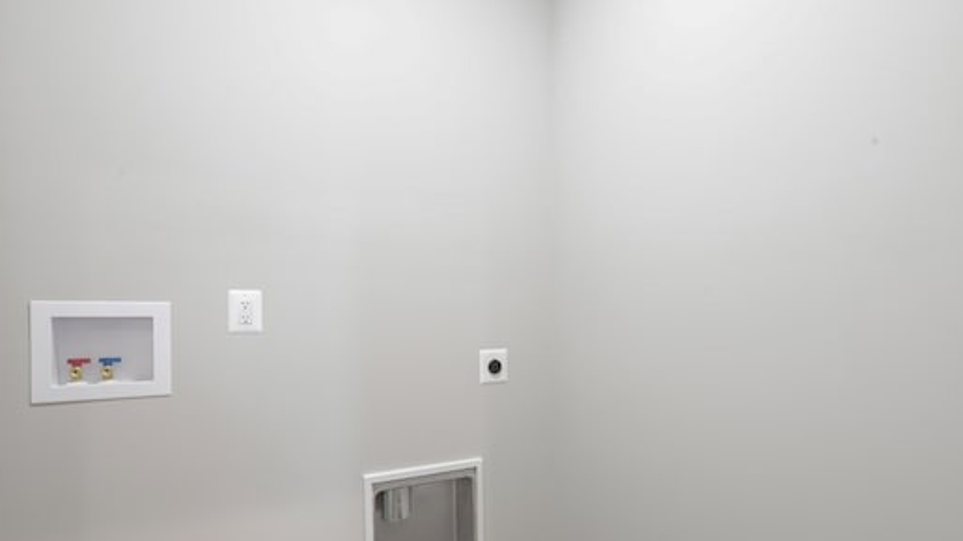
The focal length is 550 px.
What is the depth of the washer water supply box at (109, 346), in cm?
147.9
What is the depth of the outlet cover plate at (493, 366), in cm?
210.2
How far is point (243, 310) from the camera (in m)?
1.64
